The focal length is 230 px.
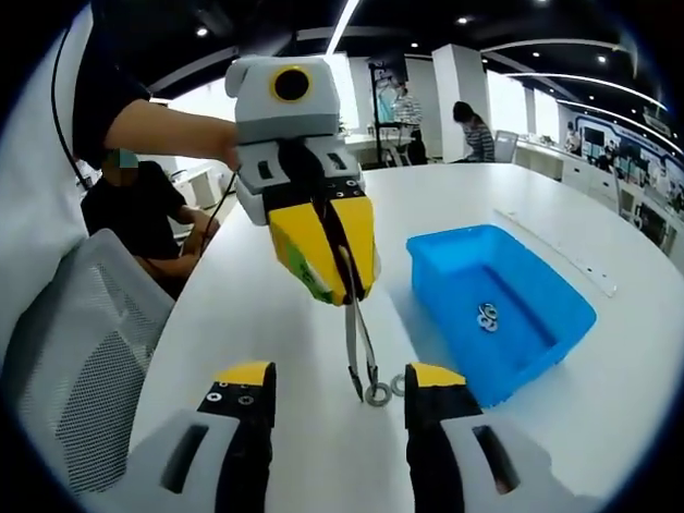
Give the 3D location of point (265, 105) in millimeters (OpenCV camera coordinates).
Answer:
(-51, -101, 123)

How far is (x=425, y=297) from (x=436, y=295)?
0.082 ft

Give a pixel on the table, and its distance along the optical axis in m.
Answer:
(237,321), 0.224 m

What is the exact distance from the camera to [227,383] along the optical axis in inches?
3.05

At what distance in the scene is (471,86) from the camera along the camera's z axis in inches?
105.88

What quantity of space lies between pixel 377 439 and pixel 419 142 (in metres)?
2.590

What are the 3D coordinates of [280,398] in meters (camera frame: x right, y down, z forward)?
(-0.047, 0.108, 0.147)

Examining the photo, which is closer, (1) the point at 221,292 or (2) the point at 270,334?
(2) the point at 270,334

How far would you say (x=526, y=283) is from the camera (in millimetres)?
177

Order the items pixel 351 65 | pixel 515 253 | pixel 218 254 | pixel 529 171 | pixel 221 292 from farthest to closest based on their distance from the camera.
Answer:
pixel 351 65 → pixel 529 171 → pixel 218 254 → pixel 221 292 → pixel 515 253

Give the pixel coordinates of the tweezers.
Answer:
[356, 321]

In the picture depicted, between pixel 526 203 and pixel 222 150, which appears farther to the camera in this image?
pixel 526 203

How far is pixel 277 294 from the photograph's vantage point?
0.256 metres

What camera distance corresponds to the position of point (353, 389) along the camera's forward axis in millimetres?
149

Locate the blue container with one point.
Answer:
(537, 328)

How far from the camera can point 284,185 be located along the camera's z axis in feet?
0.370

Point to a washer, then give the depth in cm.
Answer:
[377,394], 14.3 cm

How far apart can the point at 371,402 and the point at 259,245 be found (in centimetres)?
30.9

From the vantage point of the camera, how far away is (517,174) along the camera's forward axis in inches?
24.74

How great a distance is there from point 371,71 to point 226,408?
2.137m

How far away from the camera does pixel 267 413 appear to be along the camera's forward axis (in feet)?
0.229
